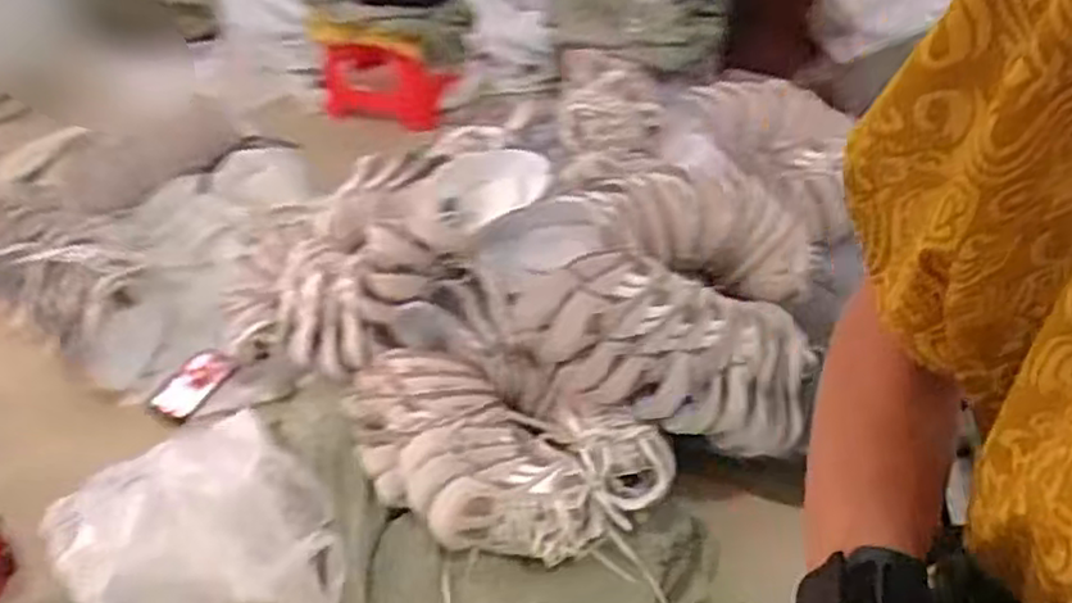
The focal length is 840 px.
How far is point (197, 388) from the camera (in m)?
1.59
